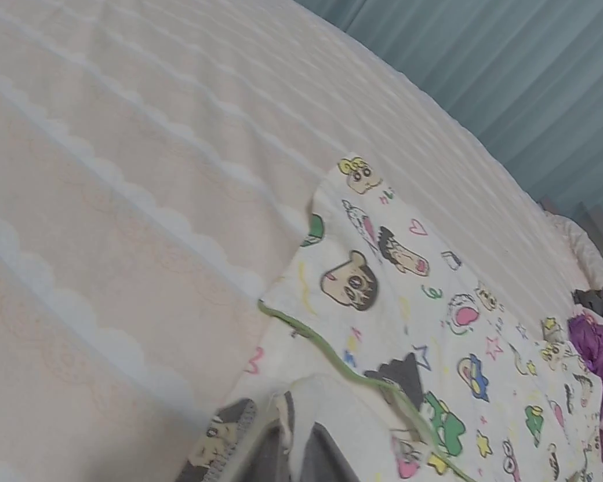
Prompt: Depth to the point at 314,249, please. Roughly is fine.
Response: I'd estimate 21 centimeters.

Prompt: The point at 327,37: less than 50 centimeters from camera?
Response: No.

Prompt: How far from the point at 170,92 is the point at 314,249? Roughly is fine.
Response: Close to 20 centimeters.

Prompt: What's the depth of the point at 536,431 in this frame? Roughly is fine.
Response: 23 centimeters.

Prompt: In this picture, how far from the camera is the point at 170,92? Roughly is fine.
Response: Roughly 25 centimeters.

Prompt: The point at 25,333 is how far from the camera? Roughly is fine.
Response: Depth: 10 centimeters.

